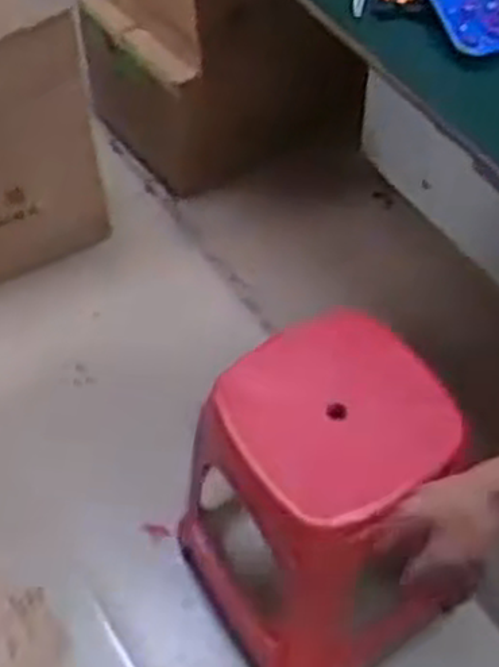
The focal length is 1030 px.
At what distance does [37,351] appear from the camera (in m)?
1.727

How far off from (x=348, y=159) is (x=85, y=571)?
37.45 inches

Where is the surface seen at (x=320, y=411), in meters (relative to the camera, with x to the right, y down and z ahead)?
(0.085, 0.092, 1.249)

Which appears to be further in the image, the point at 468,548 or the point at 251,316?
the point at 251,316

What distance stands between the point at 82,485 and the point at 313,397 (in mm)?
536

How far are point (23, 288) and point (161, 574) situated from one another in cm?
57.6

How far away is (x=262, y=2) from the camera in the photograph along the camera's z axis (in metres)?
1.637

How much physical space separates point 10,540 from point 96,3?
909mm

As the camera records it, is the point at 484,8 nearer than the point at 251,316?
Yes

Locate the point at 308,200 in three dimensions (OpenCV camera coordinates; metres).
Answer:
(0.115, -0.261, 2.001)

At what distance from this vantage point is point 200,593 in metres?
1.565

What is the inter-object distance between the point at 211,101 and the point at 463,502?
1266 millimetres

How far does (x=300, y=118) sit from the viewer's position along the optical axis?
1.942 metres

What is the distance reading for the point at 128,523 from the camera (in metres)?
1.614

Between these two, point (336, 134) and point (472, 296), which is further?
point (336, 134)

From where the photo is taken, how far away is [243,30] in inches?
66.32

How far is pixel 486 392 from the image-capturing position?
1.604 meters

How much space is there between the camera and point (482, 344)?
1.619 meters

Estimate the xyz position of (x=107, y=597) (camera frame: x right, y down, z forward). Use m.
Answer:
(-0.205, 0.376, 1.538)

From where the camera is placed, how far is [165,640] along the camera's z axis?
1.520 m

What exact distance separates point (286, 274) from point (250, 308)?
0.090 meters

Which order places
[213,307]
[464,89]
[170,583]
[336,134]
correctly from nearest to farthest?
[464,89], [170,583], [213,307], [336,134]

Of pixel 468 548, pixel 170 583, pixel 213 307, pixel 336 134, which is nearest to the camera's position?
pixel 468 548
